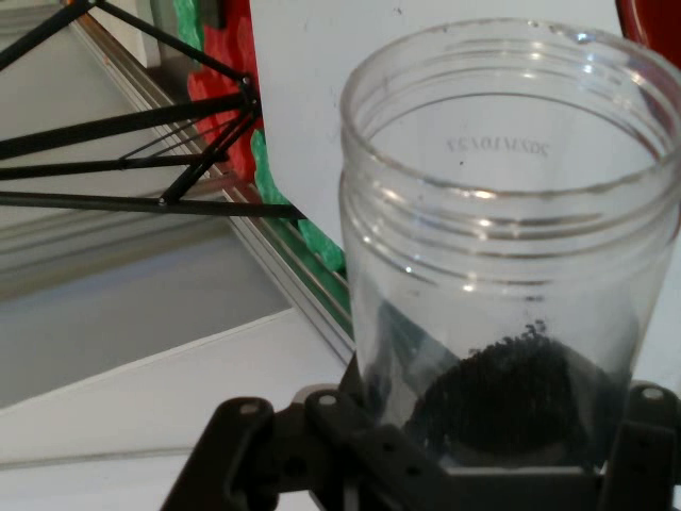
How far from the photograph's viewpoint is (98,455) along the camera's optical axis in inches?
26.20

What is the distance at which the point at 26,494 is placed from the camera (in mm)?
634

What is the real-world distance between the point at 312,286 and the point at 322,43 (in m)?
0.330

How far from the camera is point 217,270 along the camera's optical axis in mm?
940

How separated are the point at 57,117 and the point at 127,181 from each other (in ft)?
1.982

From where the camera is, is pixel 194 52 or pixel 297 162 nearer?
pixel 297 162

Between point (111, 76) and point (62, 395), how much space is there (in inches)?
48.51

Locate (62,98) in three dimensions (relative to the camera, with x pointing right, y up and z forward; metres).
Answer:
(-0.722, 0.413, 1.693)

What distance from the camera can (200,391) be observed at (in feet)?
2.415

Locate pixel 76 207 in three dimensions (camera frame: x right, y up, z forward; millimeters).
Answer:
(-279, 53, 687)

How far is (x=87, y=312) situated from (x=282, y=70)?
0.460 meters

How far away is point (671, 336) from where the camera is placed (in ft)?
0.962

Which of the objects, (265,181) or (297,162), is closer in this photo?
(297,162)

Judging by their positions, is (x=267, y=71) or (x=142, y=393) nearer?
(x=267, y=71)

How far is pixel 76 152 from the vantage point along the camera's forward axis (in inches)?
49.60

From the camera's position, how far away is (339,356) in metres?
0.732

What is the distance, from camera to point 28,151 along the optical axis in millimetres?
725
